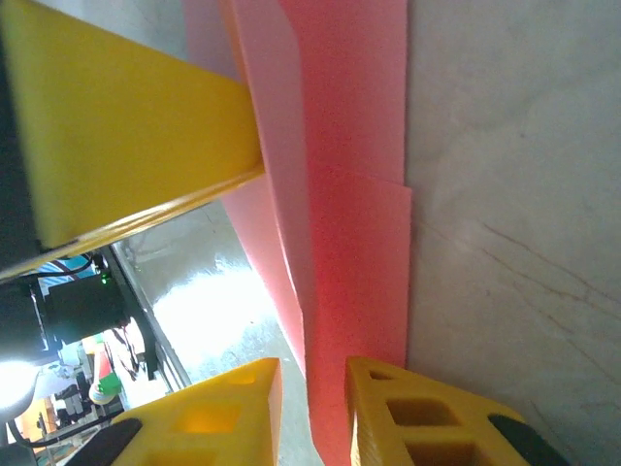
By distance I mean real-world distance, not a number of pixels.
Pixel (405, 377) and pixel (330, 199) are 4.3 cm apart.
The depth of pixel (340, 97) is 8.4 cm.
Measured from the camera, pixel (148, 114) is 5.9 cm away.
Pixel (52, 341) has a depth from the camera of 35.9 cm.
